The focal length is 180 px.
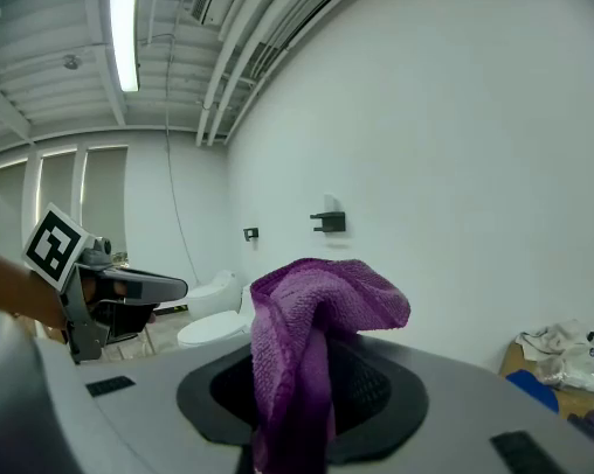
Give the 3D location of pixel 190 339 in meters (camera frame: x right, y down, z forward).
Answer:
(-0.657, 0.608, 0.892)

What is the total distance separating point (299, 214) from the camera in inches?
45.72

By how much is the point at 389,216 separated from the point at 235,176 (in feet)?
7.17

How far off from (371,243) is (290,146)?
89.1 centimetres

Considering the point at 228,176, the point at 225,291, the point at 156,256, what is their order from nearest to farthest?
the point at 225,291, the point at 156,256, the point at 228,176

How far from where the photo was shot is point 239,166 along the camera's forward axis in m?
2.17

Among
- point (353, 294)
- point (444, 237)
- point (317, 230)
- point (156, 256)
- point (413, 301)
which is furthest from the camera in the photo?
point (156, 256)

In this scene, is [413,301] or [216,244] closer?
[413,301]

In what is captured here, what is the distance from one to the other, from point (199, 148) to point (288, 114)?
203.4cm

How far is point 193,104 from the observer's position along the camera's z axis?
1.97m

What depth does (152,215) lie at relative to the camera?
7.096ft

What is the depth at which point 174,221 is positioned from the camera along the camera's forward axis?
2.33 meters

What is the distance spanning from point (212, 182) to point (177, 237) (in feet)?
3.23

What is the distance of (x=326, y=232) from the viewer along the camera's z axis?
0.97 m

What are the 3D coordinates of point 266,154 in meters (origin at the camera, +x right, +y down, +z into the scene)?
(-0.280, -0.736, 1.511)

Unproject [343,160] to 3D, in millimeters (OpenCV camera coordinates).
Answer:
(224, -381, 826)

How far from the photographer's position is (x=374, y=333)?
0.73m

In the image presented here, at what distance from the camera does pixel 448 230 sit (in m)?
0.47

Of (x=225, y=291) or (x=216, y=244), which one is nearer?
(x=225, y=291)

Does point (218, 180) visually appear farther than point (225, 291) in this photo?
Yes

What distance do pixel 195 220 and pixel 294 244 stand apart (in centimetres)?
197.3

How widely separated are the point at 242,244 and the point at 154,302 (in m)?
2.16

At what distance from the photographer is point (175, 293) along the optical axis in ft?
0.63
